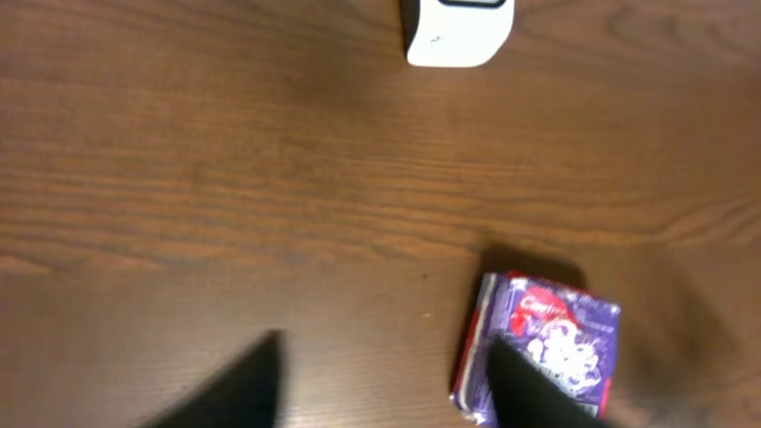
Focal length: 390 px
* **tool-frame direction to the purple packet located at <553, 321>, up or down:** down
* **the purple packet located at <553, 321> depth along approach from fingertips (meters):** 0.17
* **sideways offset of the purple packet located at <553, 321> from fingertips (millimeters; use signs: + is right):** 136
